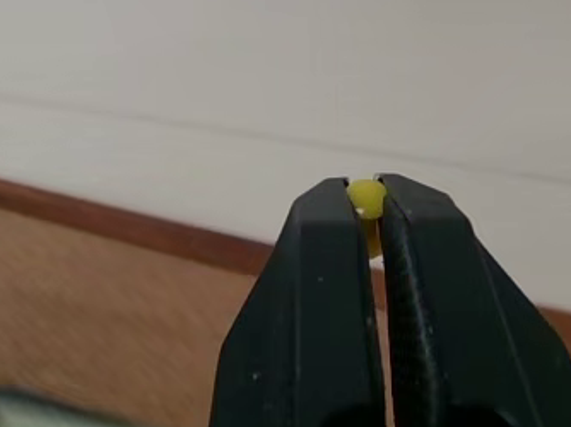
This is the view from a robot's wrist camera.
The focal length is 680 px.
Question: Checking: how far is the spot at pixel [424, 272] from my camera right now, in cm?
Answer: around 7.3 centimeters

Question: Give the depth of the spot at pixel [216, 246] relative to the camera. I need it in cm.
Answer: around 30.7 centimeters

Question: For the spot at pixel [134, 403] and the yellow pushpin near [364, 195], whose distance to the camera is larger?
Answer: the spot at pixel [134, 403]

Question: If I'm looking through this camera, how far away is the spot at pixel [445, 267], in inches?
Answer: around 2.9 inches

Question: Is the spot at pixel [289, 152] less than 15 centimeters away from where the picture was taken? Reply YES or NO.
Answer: NO

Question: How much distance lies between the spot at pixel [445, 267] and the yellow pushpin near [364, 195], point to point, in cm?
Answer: around 2.2 centimeters

